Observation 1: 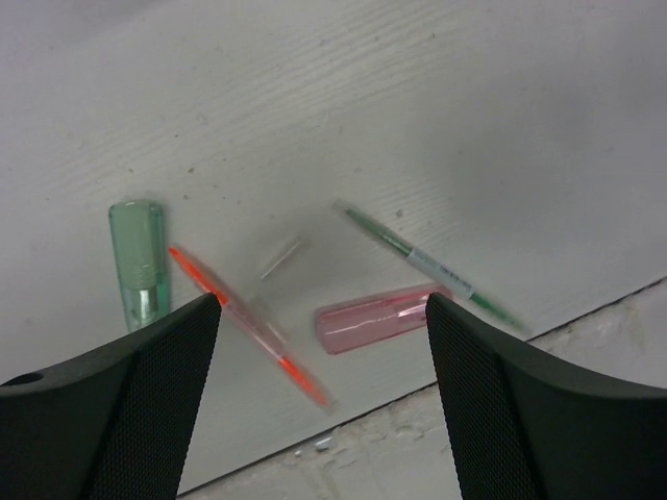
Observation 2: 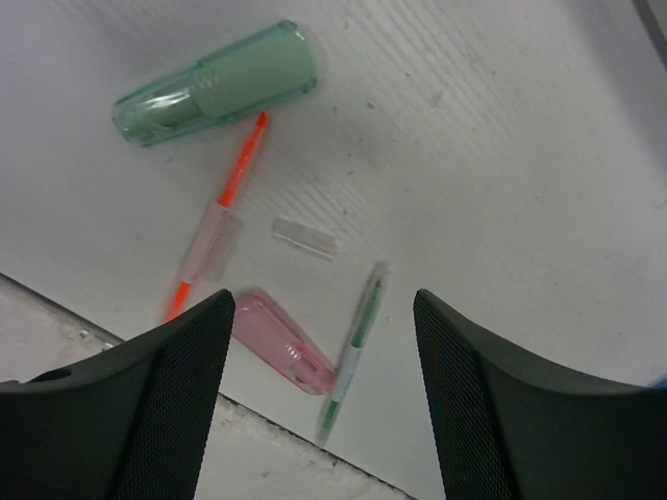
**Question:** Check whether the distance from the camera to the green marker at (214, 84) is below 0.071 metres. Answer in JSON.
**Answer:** {"estimate": false}

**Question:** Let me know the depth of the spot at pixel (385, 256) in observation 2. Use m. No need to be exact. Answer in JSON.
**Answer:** {"estimate_m": 0.22}

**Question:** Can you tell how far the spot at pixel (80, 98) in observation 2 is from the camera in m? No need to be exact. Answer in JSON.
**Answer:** {"estimate_m": 0.17}

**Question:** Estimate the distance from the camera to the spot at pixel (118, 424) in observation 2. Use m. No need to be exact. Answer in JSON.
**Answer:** {"estimate_m": 0.07}

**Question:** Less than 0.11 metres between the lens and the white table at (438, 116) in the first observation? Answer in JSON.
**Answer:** {"estimate": false}

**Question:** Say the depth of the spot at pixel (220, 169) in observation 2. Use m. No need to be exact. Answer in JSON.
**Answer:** {"estimate_m": 0.19}

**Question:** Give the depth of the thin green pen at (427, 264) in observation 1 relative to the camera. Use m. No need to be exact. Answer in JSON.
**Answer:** {"estimate_m": 0.25}

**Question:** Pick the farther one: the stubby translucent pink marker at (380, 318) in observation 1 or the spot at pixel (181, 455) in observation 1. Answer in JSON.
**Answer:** {"estimate": "stubby translucent pink marker at (380, 318) in observation 1"}

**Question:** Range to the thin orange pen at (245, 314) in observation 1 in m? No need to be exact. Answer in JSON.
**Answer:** {"estimate_m": 0.24}

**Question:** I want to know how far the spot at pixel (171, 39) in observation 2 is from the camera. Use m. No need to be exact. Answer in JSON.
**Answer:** {"estimate_m": 0.16}

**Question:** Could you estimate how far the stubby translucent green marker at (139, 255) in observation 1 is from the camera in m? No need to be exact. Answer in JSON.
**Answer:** {"estimate_m": 0.22}

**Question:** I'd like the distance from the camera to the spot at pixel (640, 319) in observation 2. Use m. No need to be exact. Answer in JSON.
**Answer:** {"estimate_m": 0.26}

